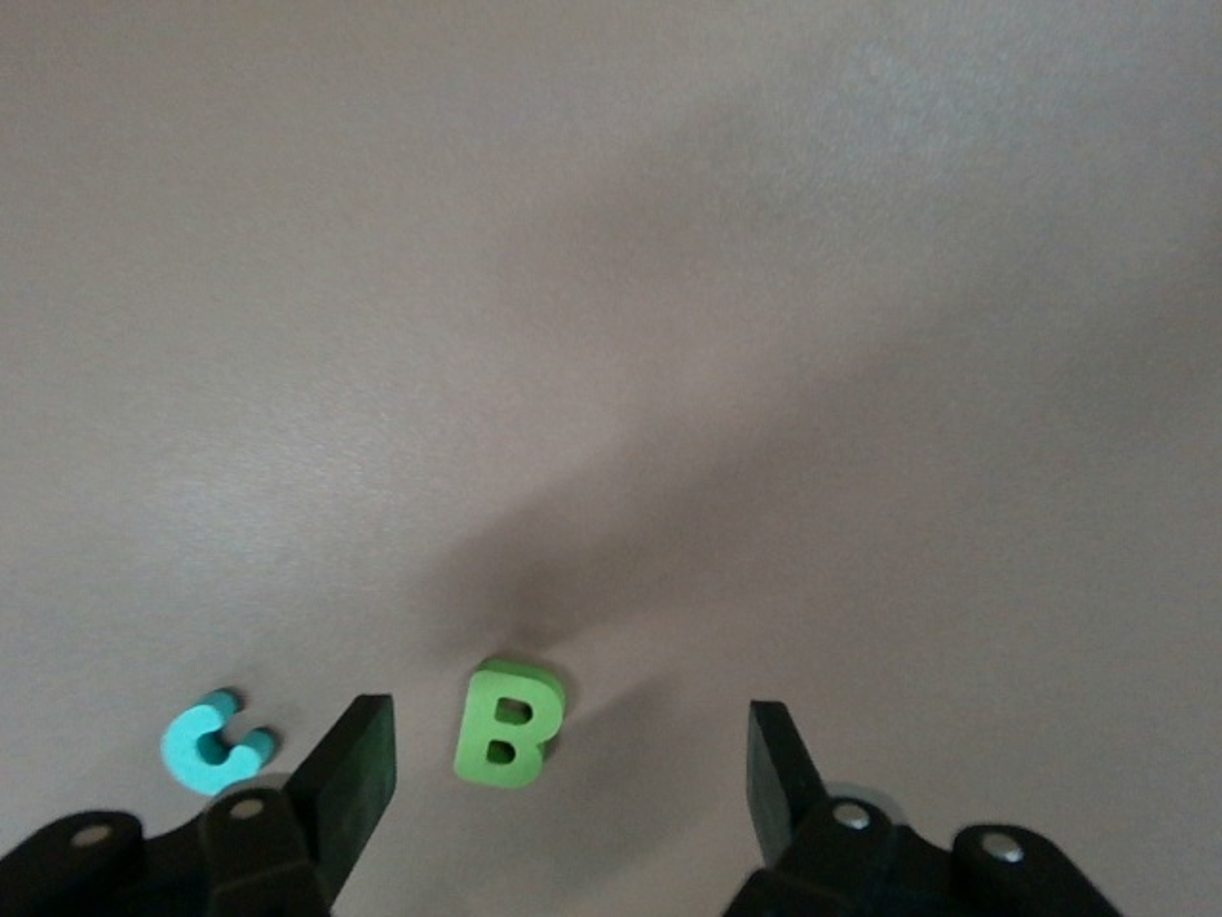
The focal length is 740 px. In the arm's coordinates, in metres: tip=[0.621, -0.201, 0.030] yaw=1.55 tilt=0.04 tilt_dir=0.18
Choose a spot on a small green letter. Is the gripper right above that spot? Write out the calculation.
Small green letter: pixel (516, 702)
Where the gripper would land: (577, 685)
Gap right in the image ≈ -0.017 m
Gap up in the image ≈ -0.003 m
Image right, in the arm's axes = (cos(yaw), sin(yaw)) = (cos(1.55), sin(1.55)) = (0.021, 1.000)
Image up, in the arm's axes = (-sin(yaw), cos(yaw)) = (-1.000, 0.021)
Move = gap right × image right + gap up × image up = -0.017 × (0.021, 1.000) + (-0.003) × (-1.000, 0.021) = (0.003, -0.017) m
New position = tip + move = (0.621, -0.201) + (0.003, -0.017) = (0.624, -0.218) m
Length of the move = √(0.003² + (-0.017)²) = 0.017 m
Lined up (within 0.02 m)? 0.017 < 0.02, so yes
